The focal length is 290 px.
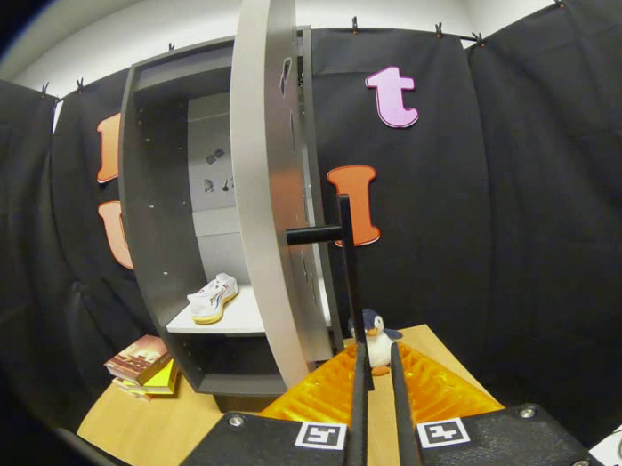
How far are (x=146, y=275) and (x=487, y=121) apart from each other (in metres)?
0.474

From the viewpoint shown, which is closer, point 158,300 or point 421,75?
point 158,300

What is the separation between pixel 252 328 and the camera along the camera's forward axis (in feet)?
0.616

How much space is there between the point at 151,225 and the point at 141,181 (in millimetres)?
37

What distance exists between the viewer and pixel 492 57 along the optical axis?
0.305 meters

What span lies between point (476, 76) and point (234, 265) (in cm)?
46.9

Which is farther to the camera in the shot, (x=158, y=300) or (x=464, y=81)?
(x=464, y=81)

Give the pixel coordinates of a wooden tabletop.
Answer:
[154, 428]

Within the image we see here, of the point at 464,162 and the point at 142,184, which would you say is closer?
the point at 142,184

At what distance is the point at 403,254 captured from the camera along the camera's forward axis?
400 mm

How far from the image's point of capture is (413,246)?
15.67 inches

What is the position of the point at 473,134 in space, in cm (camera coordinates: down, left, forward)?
(-17.4, -24.0, 36.9)

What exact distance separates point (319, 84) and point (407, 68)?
13.8 cm

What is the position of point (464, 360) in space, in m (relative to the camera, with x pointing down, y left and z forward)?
(0.272, -0.263, 0.427)

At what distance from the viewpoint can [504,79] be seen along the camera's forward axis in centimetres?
29.8

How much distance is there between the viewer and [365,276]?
405 millimetres

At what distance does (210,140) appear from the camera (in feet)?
0.875

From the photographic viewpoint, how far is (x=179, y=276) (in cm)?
23.1
